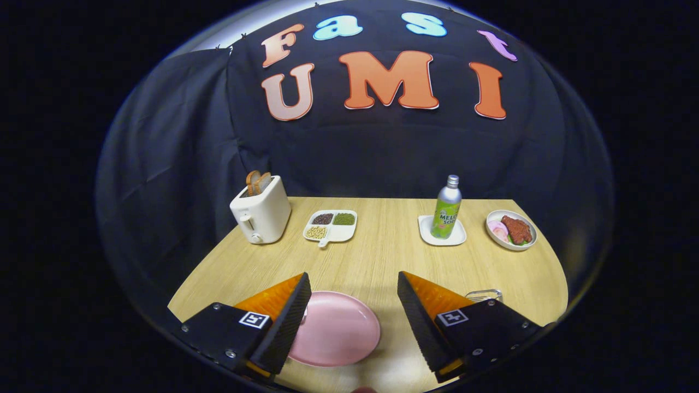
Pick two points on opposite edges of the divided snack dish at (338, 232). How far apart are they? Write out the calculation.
Actual size ≈ 15.8 cm
Edges: (304, 228), (355, 228)
Apparent size = 355 - 304 = 51 px
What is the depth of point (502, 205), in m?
0.540
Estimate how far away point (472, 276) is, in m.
0.308
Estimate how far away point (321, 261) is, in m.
0.428
